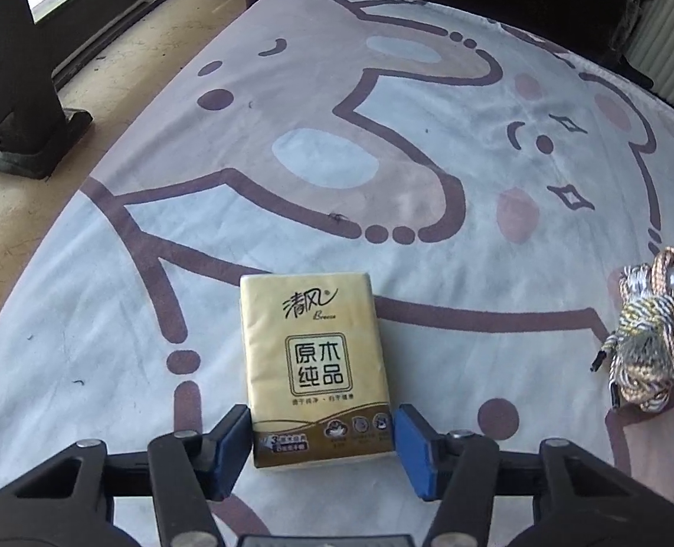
**Question:** Give me the depth of point (69, 132). Say it as you would aloud.
**Answer:** thirty-one centimetres

**Question:** What is the depth value of point (59, 193)? Say it as you would aloud.
**Answer:** twenty-nine centimetres

**Question:** Point (190, 176): how much farther than point (4, 450)? Say it as you would aloud.
**Answer:** nine centimetres

**Question:** What's the range from the camera to point (173, 421)? Say it as you would aloud.
**Answer:** seventeen centimetres

**Question:** Depth difference? point (157, 45) vs. point (110, 104). Say it as you would aloud.
**Answer:** six centimetres

**Question:** How far from point (110, 104) is point (69, 132)? Say it as you would aloud.
**Answer:** six centimetres

